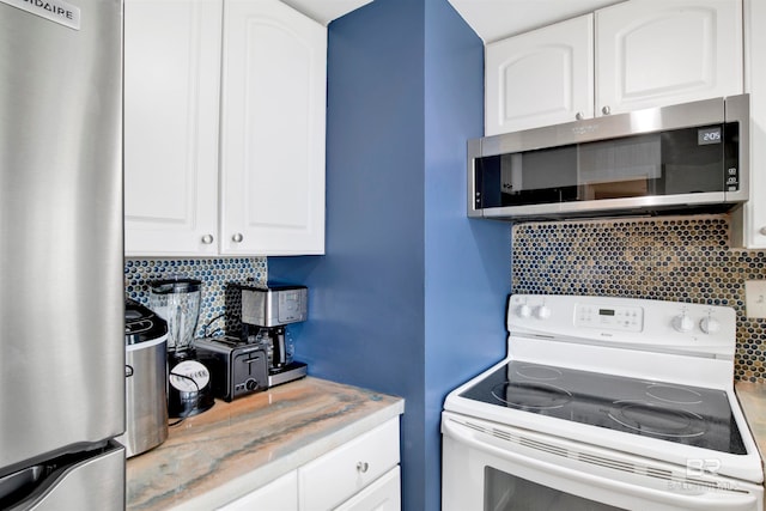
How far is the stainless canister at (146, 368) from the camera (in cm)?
98.9
